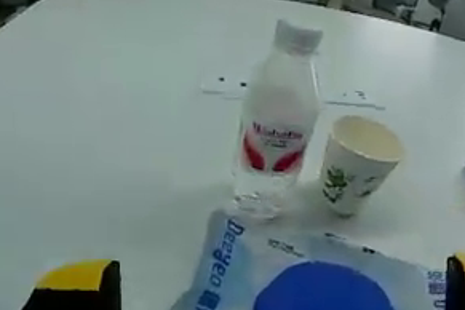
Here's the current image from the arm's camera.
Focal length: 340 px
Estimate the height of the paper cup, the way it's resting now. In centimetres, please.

8.2 cm.

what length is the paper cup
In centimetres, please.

8.9 cm.

